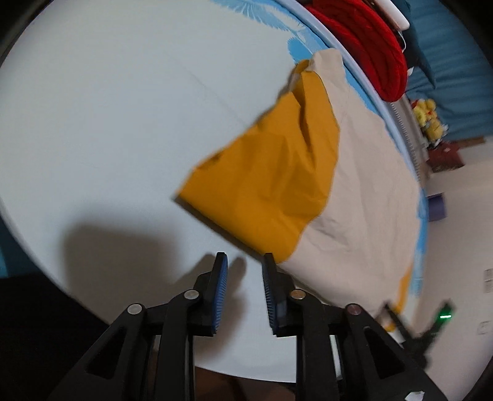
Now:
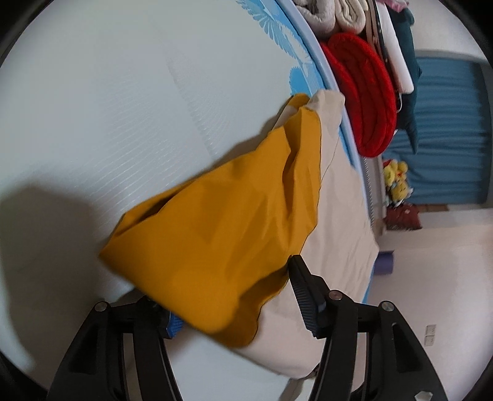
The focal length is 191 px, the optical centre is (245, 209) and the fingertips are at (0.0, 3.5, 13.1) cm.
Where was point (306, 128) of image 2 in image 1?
[308, 86]
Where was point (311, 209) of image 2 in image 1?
[329, 147]
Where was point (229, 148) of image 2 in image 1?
[255, 117]
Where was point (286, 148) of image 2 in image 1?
[296, 105]
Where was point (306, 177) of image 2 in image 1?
[318, 123]
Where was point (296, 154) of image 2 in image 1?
[305, 107]
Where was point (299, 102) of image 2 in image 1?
[302, 68]
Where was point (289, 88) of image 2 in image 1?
[291, 58]
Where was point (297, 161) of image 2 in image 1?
[306, 111]
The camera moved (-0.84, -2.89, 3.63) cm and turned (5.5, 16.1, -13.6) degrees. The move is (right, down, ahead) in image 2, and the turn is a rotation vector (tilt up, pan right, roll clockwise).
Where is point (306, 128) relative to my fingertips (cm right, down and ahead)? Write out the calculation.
In image 1: (308, 86)
Lens distortion: too large to triangulate
Depth by eye: about 15.8 cm
Right of the camera: about 5.6 cm
Down from the camera: about -7.5 cm
Offset = (right, down, depth) - fingertips = (5.6, -7.5, 15.8) - (0.0, 3.5, 13.1) = (5.6, -11.0, 2.7) cm
Is that point where the fingertips would close? no
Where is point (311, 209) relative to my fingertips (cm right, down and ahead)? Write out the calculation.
In image 1: (329, 147)
Lens distortion: too large to triangulate
Depth by eye: about 15.2 cm
Right of the camera: about 5.5 cm
Down from the camera: about 0.0 cm
Offset = (right, down, depth) - fingertips = (5.5, 0.0, 15.2) - (0.0, 3.5, 13.1) = (5.5, -3.5, 2.1) cm
Is that point where the fingertips would close? no
